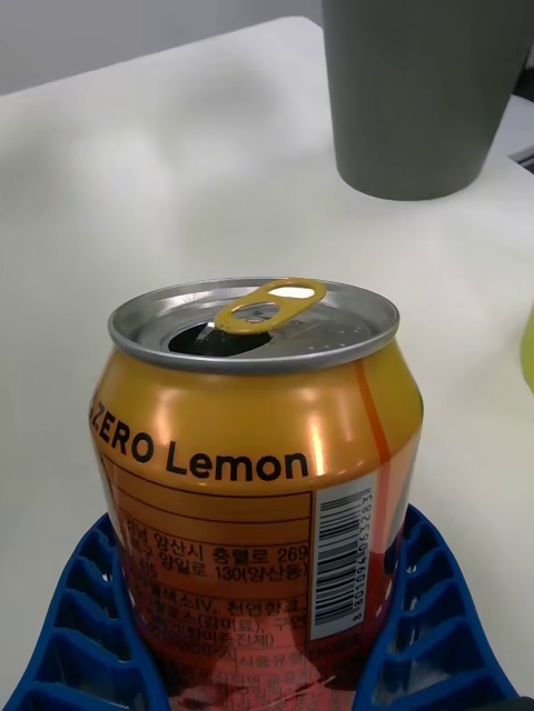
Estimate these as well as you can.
(1) Ranking the surface at (x=31, y=581) and the gray bin at (x=417, y=94) by distance from the camera, which comes out farther?
Solution: The gray bin at (x=417, y=94)
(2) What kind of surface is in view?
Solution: A plain white tabletop
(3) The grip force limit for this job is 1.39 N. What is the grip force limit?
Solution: 1.39 N
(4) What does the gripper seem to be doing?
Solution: Gripping a drink can
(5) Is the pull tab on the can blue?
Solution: No, it is yellow.
